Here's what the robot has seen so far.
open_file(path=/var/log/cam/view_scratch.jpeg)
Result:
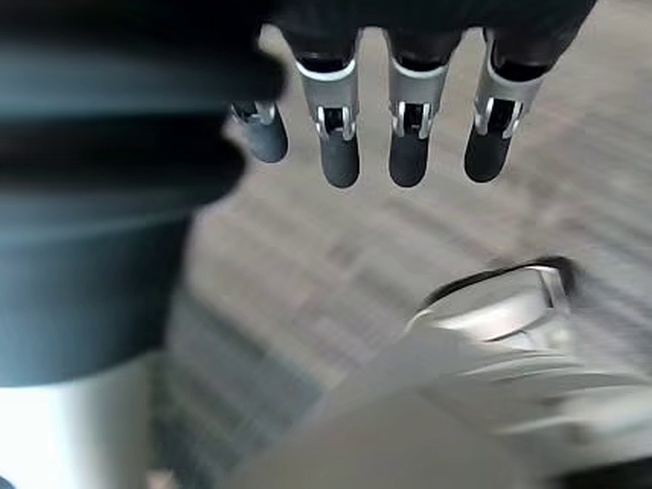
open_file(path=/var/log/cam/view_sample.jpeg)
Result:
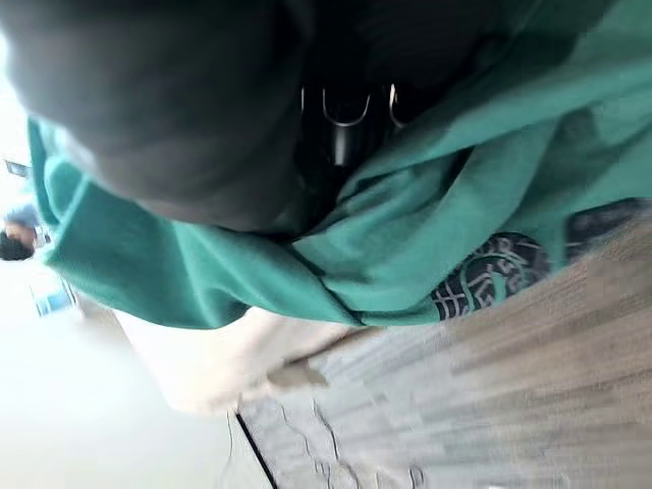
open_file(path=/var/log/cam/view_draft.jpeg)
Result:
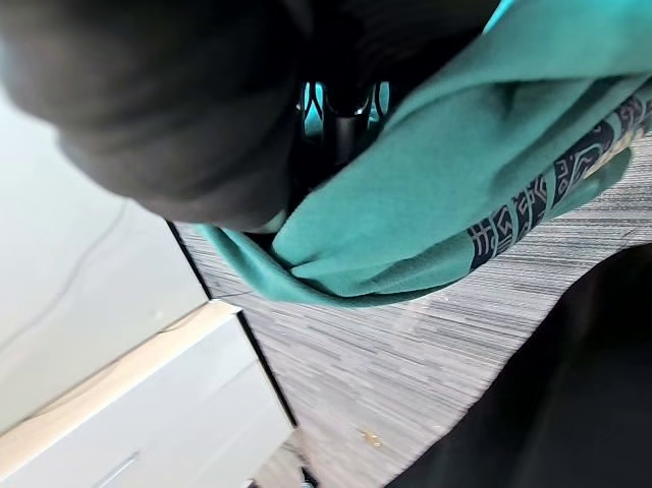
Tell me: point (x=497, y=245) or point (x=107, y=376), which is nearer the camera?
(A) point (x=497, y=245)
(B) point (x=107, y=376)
A
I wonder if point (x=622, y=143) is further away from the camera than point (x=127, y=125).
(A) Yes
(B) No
A
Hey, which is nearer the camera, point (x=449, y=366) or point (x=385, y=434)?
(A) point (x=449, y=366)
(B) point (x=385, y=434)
A
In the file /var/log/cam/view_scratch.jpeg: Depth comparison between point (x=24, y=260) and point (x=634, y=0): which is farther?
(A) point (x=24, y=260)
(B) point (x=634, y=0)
B
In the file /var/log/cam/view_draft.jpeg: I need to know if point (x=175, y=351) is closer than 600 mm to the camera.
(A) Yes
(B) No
B
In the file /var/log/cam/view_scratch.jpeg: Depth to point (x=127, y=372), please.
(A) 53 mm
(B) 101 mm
B
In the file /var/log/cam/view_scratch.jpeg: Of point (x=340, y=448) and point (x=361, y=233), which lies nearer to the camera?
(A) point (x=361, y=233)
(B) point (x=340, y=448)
B
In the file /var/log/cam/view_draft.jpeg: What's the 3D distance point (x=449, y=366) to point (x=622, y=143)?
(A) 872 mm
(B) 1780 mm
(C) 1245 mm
A
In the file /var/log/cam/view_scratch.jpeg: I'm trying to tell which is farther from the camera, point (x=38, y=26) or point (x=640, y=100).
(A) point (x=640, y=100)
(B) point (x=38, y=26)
A
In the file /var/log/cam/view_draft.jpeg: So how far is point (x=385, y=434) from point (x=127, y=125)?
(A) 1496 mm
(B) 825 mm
A
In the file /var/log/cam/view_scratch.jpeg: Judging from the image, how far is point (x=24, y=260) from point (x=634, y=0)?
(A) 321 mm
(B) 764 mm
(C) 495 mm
B
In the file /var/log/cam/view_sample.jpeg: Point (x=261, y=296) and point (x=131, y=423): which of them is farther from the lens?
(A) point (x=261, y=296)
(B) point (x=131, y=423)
B
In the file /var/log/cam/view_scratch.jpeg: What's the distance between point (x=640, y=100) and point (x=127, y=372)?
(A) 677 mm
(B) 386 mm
A
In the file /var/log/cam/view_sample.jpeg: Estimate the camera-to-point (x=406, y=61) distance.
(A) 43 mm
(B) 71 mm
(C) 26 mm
B
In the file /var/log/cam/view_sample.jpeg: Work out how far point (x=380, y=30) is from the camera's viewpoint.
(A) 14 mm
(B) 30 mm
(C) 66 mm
C
